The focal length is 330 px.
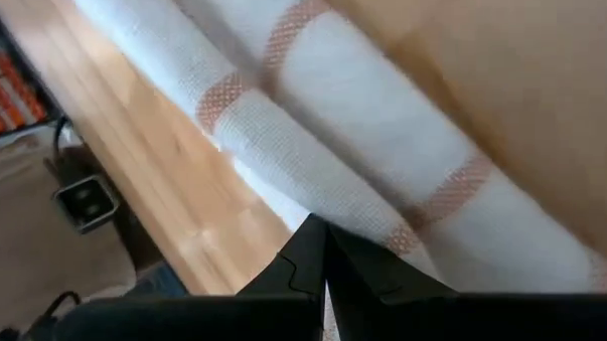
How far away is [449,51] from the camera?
0.081 meters

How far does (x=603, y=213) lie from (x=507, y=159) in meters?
0.023

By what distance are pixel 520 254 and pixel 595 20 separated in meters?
0.053

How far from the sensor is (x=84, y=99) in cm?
28.0

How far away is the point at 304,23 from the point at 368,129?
1.39 inches

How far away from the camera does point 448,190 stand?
85 mm

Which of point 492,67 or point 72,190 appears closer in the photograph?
point 492,67

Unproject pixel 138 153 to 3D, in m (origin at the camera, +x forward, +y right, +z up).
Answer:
(0.253, -0.129, 0.013)

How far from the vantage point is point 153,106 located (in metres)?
0.199

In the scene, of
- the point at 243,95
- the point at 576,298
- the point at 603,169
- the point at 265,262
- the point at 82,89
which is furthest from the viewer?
the point at 82,89

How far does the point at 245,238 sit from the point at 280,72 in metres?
0.126

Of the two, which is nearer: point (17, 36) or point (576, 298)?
point (576, 298)

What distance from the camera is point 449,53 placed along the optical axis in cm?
8.1

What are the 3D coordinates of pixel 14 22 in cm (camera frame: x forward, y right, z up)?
(31.0, -28.0, 14.3)

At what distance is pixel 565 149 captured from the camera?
2.95 inches

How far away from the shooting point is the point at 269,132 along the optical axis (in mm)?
96

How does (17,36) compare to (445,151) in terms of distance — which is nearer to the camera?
(445,151)

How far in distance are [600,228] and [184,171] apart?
7.90 inches

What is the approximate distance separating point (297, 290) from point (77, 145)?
37.5 cm

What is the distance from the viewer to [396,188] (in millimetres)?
90

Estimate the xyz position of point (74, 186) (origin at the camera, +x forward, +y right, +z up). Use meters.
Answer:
(0.317, -0.227, -0.016)

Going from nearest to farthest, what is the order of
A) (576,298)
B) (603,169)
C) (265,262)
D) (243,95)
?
(576,298), (603,169), (243,95), (265,262)

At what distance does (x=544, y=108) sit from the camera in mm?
74
